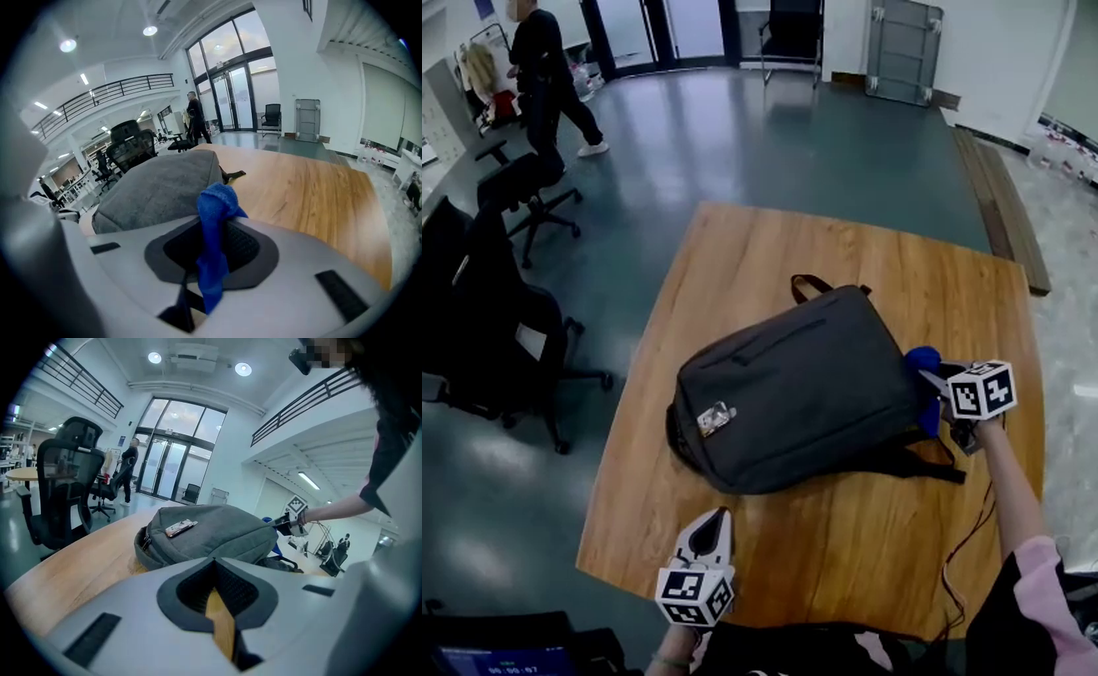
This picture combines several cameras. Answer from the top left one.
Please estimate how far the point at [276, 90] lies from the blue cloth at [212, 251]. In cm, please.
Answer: around 372.4 centimeters
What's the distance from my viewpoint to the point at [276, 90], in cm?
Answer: around 223.5 centimeters
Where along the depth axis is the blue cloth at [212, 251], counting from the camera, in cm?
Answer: around 8.2 centimeters
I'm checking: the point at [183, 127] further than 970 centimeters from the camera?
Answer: nope
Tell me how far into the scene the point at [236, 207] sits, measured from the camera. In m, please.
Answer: around 0.096 meters
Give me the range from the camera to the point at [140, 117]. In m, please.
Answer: around 4.535 meters
